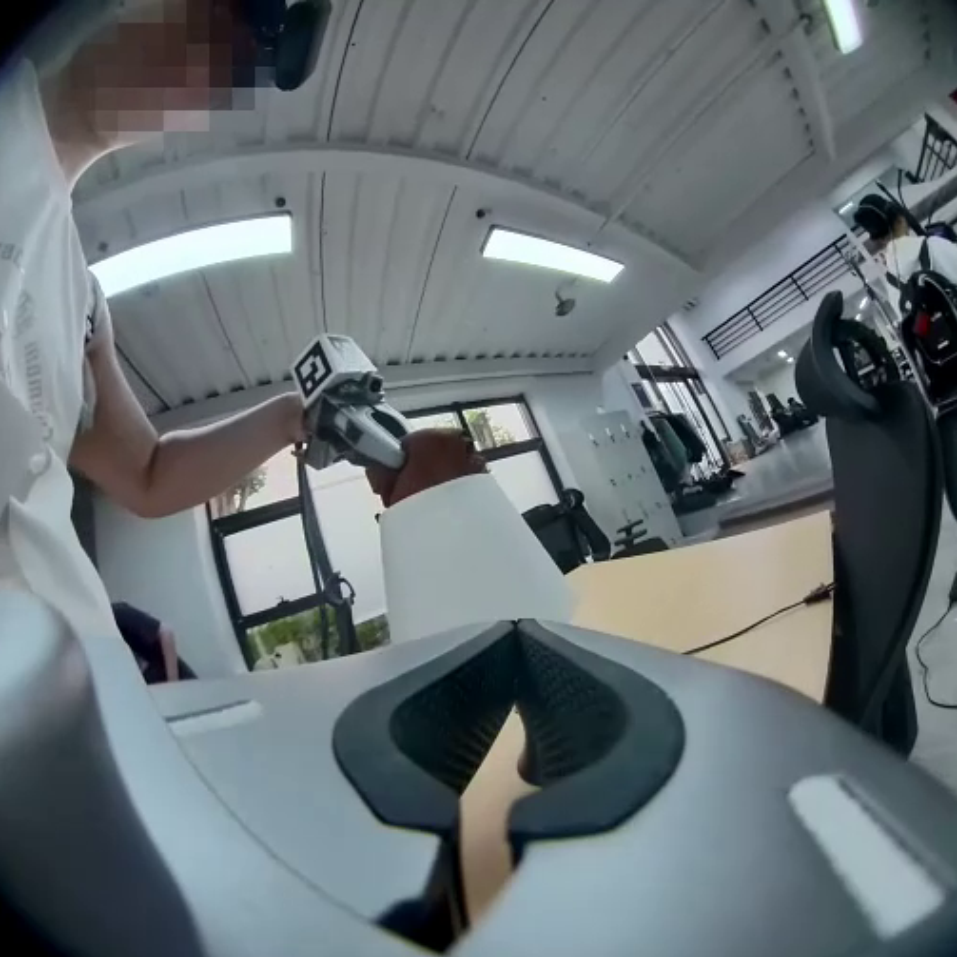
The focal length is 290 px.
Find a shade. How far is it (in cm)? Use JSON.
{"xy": [467, 552], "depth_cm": 25.3}
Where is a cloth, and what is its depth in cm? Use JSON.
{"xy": [427, 461], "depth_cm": 30.1}
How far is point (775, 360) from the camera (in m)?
3.933
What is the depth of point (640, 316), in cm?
309.4
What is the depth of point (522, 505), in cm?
313.6
